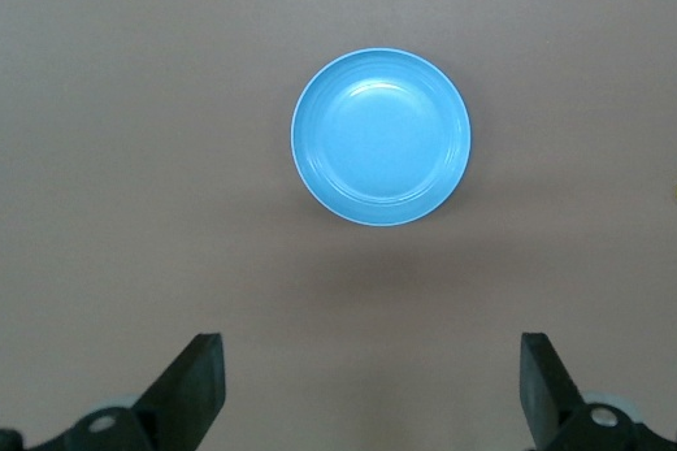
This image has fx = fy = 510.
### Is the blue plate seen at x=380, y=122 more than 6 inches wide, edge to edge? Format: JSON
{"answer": true}

